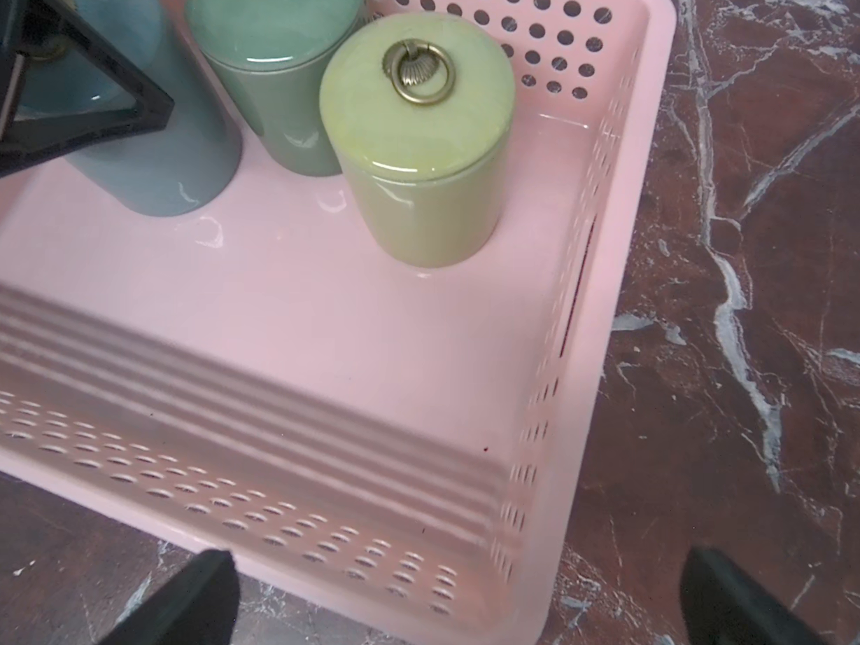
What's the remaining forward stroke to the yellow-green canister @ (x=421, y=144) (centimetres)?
12.1 cm in the pointing direction.

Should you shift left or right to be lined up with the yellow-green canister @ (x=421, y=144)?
Should be left.

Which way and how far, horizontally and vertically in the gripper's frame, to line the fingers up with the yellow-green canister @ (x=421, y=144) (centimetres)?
Move 1.5 cm to the left and 5.9 cm up.

